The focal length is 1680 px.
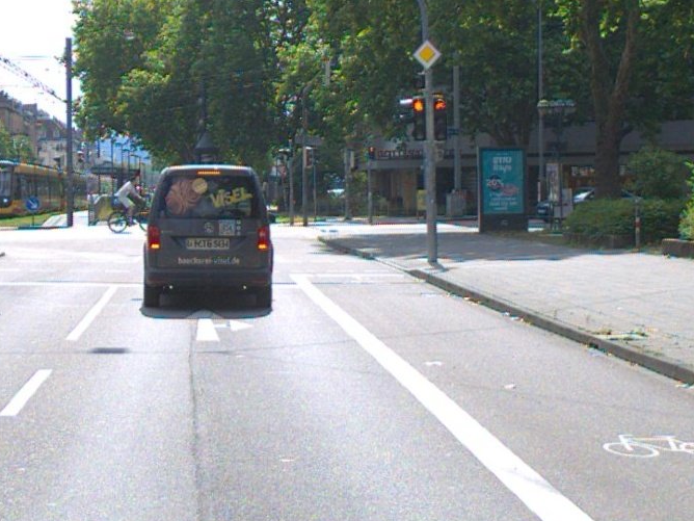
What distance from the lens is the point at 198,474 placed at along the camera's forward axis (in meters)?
9.33

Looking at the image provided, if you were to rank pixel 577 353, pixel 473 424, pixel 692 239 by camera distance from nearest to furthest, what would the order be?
pixel 473 424, pixel 577 353, pixel 692 239

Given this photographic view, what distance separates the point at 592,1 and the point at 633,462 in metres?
46.3

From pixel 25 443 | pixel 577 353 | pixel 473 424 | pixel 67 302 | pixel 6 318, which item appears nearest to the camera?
pixel 25 443

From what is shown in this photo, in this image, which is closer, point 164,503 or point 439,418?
point 164,503

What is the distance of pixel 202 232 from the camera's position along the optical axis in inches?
861

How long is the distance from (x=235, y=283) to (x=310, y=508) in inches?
538

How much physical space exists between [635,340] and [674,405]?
3901mm

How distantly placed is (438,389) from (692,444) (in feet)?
9.80

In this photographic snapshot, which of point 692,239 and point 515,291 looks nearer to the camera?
point 515,291

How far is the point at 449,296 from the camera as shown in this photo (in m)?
25.1

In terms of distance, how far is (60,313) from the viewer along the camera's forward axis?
69.4 feet

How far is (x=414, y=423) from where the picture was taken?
37.5 ft

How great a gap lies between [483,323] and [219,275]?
3860mm

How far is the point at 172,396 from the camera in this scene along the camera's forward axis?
497 inches

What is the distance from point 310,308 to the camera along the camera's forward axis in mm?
22710

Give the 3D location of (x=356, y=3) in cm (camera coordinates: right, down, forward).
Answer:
(30, -779, 5337)

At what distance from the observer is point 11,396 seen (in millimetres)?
12551

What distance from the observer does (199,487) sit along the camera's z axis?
29.2 ft

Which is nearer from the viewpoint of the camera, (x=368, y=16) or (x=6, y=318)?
(x=6, y=318)

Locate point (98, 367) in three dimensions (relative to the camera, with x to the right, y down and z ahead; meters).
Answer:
(-2.20, 0.90, 14.74)

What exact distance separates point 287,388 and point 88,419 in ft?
7.72

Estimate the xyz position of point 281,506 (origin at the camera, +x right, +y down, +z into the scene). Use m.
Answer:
(-0.33, 1.16, 8.33)
